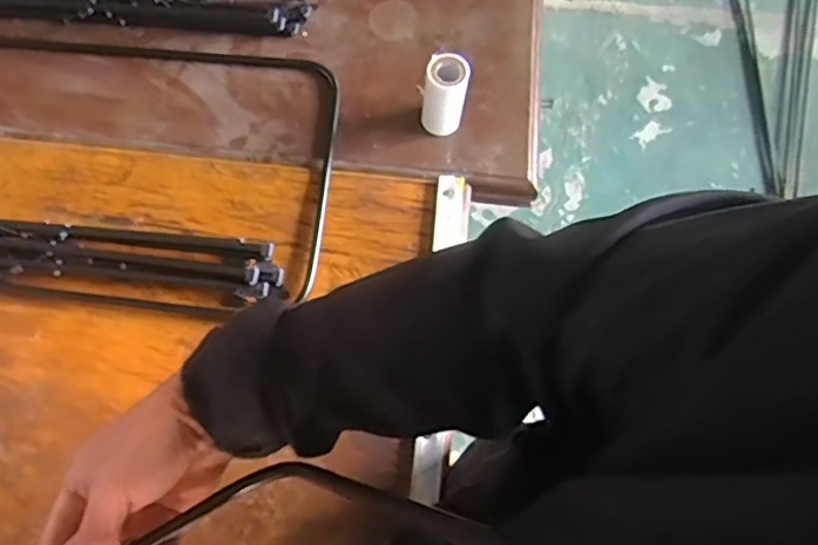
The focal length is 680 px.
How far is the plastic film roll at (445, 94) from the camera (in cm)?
77.1
